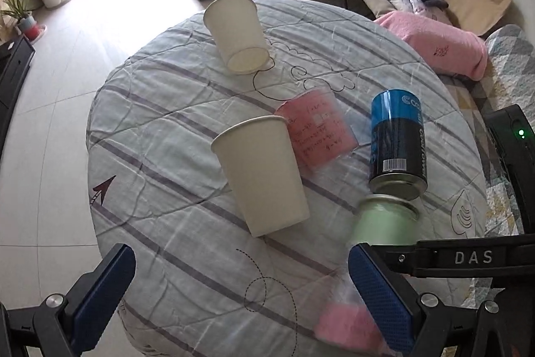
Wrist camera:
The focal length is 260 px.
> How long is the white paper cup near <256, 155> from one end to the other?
Roughly 86 mm
